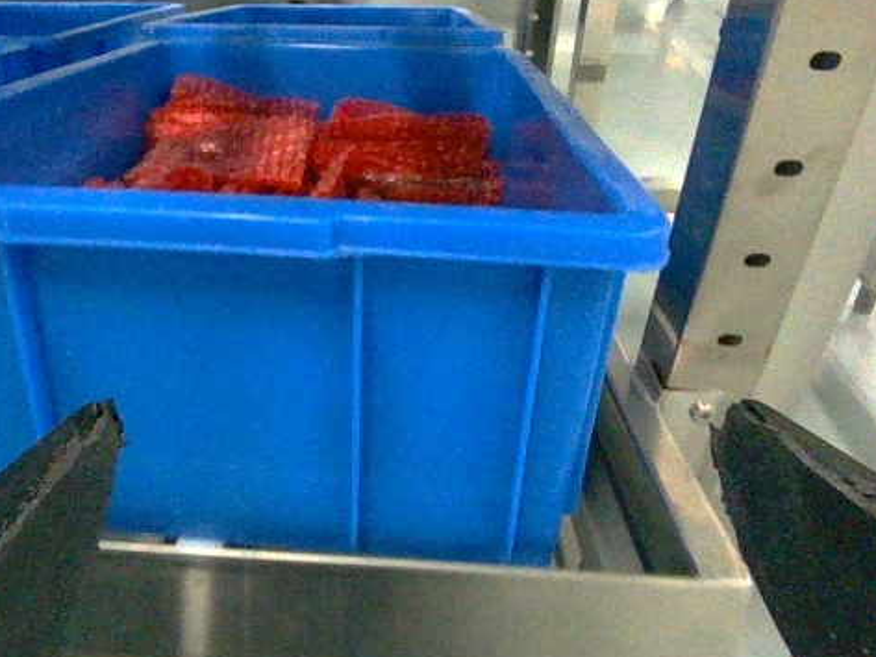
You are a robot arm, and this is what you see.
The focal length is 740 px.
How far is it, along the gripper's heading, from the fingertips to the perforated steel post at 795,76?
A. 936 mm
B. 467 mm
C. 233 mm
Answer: C
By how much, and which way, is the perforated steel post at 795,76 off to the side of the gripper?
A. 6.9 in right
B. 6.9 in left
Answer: A
